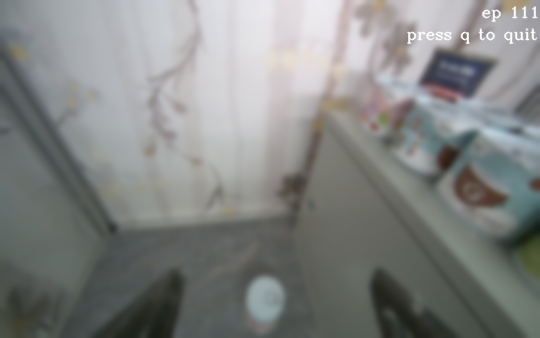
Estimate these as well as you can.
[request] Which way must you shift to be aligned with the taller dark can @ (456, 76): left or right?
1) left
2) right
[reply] 2
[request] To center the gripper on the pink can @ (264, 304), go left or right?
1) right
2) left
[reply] 2
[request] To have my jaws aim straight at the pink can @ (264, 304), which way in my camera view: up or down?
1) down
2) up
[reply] 1
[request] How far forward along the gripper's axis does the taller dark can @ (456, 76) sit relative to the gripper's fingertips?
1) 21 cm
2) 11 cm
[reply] 1
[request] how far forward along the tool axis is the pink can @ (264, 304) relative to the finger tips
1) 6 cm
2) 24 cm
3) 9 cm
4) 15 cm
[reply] 4
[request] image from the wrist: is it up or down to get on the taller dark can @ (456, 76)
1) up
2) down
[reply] 1
